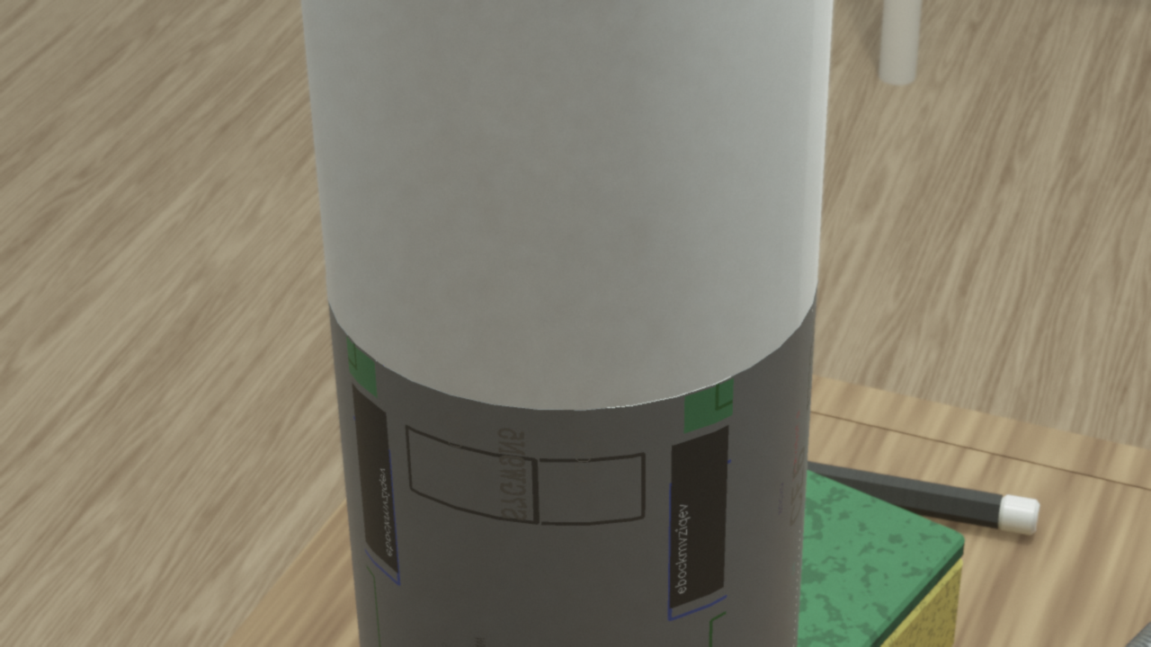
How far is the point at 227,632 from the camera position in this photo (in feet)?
3.756

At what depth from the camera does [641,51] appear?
32.0 centimetres

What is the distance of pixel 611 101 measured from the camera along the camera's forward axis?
324 mm

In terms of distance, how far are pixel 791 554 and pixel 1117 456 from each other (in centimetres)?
22.0

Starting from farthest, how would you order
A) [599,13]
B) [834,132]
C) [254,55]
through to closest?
[254,55] > [834,132] > [599,13]

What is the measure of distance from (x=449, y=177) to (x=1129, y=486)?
1.018 feet

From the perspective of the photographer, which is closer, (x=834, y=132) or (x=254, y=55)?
(x=834, y=132)

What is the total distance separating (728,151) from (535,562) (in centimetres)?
8.3

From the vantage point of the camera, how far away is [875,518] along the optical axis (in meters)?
0.520

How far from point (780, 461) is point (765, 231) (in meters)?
0.052

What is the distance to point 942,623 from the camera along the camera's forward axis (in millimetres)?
520

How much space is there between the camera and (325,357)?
1.359 metres

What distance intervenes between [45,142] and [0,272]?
18.1 centimetres

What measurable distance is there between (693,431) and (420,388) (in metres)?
0.046

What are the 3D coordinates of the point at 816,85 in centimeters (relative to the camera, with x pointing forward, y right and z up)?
(35.1, 3.9, 3.8)

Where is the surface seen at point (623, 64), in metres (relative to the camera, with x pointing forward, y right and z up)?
(0.320, 0.007, 0.038)

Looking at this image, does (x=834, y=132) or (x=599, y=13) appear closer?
(x=599, y=13)

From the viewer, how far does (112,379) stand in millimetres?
1341

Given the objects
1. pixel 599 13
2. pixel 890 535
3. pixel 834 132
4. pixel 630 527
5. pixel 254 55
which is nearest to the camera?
pixel 599 13

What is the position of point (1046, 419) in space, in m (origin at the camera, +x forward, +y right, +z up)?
(1.293, 0.280, -0.057)

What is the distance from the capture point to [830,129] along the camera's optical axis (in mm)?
1597

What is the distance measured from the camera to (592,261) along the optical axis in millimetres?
338
